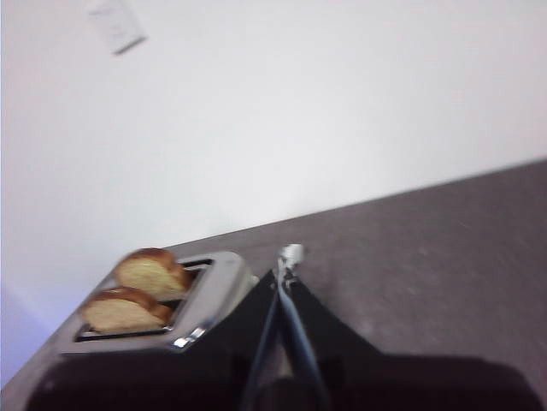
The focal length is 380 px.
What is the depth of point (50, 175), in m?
1.038
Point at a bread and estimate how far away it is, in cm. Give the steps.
Location: (120, 308)
Opposite edges: (80, 311), (161, 305)
Size in pixels = √((161 − 80)² + (311 − 305)²) = 81 px
True size ≈ 9.7 cm
Distance from the camera = focal length × true size ÷ size in pixels = 380 × 9.7 ÷ 81 = 45.5 cm
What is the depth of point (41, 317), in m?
1.477
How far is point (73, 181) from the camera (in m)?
1.027
